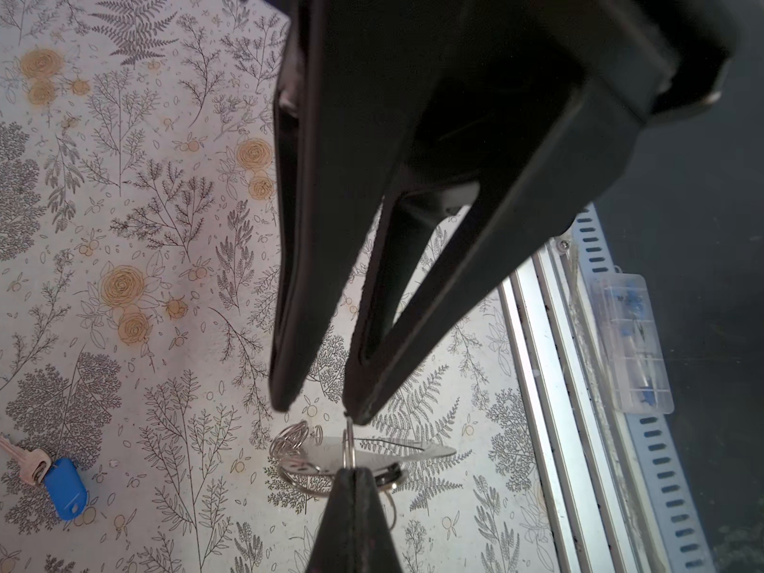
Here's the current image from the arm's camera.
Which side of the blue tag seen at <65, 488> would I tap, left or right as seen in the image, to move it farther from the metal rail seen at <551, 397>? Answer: right
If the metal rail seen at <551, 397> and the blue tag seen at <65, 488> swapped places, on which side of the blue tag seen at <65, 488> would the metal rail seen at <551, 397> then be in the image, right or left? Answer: left
